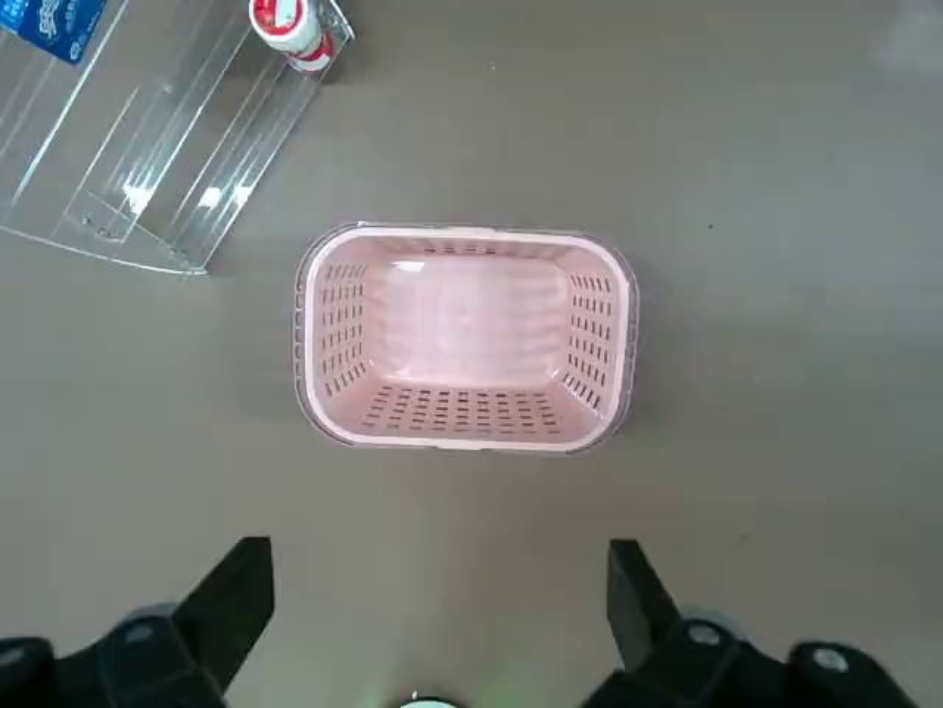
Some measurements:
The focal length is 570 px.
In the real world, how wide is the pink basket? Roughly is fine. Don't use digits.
Twenty centimetres
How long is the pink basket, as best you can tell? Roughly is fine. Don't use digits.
Thirty centimetres
